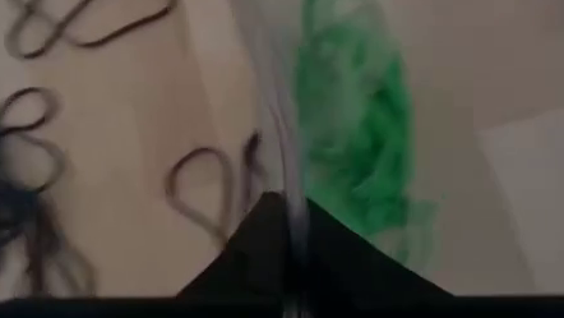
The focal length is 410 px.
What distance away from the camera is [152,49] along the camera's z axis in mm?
233

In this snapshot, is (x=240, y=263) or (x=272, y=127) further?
(x=272, y=127)

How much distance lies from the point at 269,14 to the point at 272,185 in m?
0.095

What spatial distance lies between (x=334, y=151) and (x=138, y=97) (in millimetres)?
119

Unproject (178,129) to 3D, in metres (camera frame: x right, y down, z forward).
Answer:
(-0.058, -0.016, 0.225)

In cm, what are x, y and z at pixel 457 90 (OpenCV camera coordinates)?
(8.7, -3.5, 21.1)

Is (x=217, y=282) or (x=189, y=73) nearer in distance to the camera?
(x=217, y=282)

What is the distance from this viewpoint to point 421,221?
0.205 metres

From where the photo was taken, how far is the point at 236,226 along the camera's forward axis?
21.4 cm

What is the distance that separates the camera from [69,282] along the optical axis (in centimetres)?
21.9

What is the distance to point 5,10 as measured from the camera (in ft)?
0.817

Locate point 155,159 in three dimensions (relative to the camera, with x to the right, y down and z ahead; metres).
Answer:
(-0.070, 0.000, 0.224)

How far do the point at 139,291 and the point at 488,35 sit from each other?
0.730 ft

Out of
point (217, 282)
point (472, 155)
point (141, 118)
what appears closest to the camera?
point (217, 282)

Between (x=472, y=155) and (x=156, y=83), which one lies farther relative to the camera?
(x=156, y=83)

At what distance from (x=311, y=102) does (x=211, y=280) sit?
142 millimetres

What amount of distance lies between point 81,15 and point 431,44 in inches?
8.07

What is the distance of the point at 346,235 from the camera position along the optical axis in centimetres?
8.1

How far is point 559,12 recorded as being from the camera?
0.210m

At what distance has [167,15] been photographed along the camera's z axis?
235 mm

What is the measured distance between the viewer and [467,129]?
208mm

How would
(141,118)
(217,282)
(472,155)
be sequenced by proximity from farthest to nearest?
(141,118) > (472,155) > (217,282)

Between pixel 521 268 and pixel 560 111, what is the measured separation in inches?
3.01
